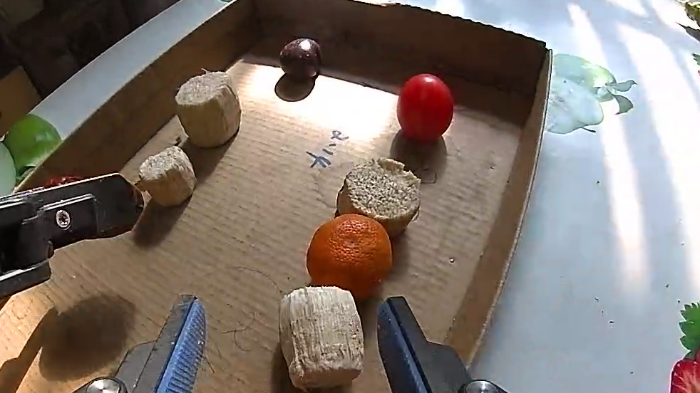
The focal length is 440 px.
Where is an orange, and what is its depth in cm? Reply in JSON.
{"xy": [348, 254], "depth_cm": 14.9}
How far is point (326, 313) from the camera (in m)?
0.136
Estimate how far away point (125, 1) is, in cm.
172.0
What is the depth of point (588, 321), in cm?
14.0
